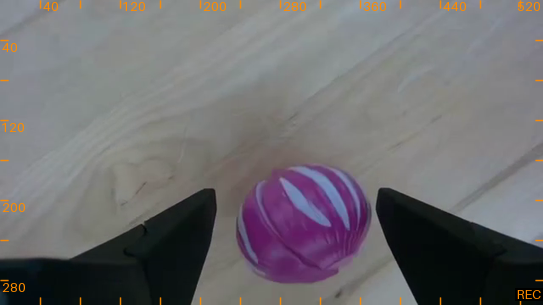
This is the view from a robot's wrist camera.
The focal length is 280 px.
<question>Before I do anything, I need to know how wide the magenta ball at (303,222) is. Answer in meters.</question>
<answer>0.048 metres</answer>
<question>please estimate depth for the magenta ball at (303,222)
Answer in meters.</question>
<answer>0.089 metres</answer>
